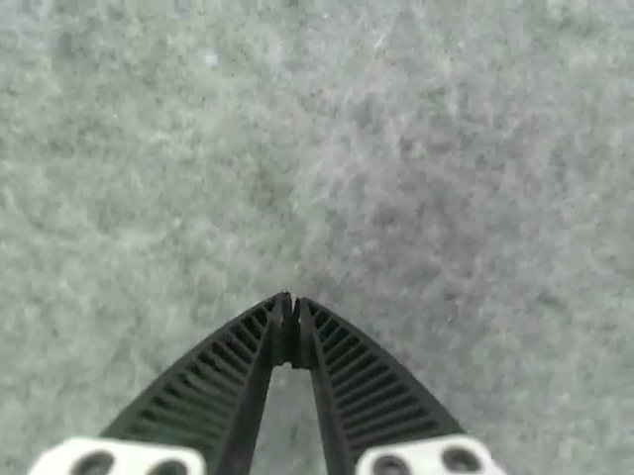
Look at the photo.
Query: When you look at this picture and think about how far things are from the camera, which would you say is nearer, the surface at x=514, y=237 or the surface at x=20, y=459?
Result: Should be the surface at x=20, y=459.
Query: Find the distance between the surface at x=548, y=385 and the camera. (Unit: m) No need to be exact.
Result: Its depth is about 0.15 m.
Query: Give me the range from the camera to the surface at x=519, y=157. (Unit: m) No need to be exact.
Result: Roughly 0.17 m from the viewpoint.
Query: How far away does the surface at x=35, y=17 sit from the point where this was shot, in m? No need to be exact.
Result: The depth is 0.15 m.
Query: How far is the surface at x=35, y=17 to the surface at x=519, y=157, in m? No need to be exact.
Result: Roughly 0.18 m.
